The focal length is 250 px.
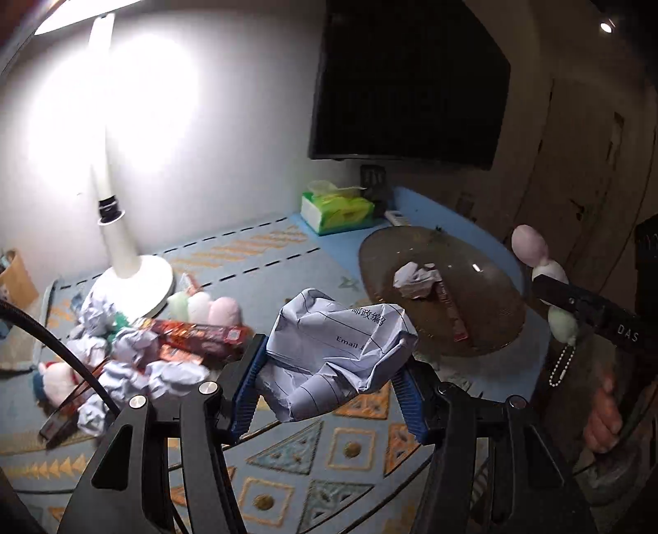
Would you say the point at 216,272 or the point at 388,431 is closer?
the point at 388,431

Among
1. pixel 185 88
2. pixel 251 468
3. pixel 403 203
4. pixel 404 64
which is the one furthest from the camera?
pixel 403 203

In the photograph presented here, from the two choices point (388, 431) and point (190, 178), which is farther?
point (190, 178)

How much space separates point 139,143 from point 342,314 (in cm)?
40.9

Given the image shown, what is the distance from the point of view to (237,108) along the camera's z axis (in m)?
0.34

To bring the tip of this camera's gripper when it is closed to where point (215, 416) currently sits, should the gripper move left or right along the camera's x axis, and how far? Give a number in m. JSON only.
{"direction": "left", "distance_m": 0.036}

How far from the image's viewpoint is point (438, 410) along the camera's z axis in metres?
0.07

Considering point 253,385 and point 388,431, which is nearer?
point 253,385

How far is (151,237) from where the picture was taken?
37.7cm

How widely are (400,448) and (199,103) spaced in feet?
1.78

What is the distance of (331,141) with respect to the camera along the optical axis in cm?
38.4

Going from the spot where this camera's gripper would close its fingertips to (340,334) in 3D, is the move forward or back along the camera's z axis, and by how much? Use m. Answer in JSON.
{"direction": "back", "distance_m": 0.030}

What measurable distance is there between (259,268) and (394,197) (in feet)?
1.39

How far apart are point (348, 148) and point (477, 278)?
13.10 inches

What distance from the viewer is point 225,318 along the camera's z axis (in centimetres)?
24.9

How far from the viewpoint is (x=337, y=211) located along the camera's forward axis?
49.6cm

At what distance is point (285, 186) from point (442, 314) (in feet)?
1.28

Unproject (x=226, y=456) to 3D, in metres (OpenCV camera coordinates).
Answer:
(-0.097, 0.177, 0.184)

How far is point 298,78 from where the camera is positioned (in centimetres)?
36.5

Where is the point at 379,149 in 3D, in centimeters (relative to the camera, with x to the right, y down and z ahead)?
(10.6, -25.1, 45.5)

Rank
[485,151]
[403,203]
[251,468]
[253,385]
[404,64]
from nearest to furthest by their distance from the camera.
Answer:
[253,385] < [251,468] < [404,64] < [403,203] < [485,151]

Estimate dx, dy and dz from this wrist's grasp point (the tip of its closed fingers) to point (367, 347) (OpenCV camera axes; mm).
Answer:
(16, -6, -36)

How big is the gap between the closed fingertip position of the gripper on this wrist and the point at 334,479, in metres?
0.17

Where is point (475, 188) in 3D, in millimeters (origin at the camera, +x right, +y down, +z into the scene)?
(797, -461, 1128)

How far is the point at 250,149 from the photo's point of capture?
40.8 cm

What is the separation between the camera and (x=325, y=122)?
35.5 centimetres

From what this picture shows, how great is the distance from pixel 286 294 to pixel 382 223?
34.2 centimetres
